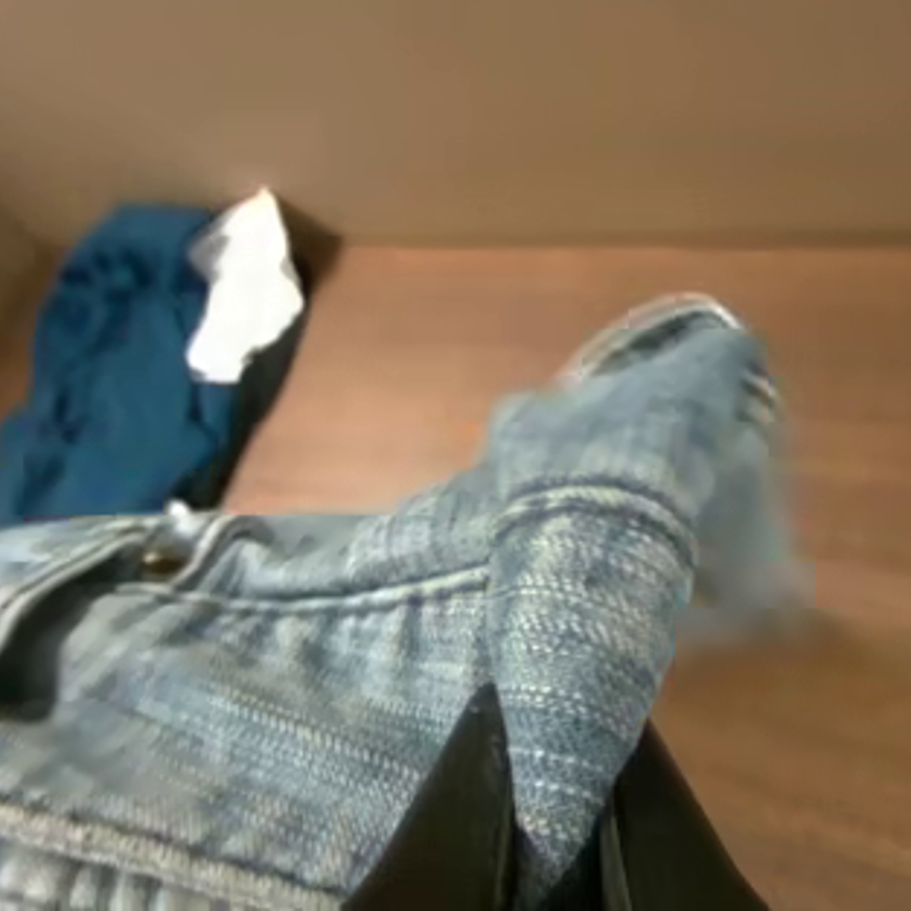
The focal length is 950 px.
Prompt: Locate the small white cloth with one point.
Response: (248, 272)

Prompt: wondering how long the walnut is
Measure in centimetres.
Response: I can't see the walnut here.

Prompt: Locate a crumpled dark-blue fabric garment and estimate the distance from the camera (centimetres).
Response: (103, 374), 83.5 centimetres

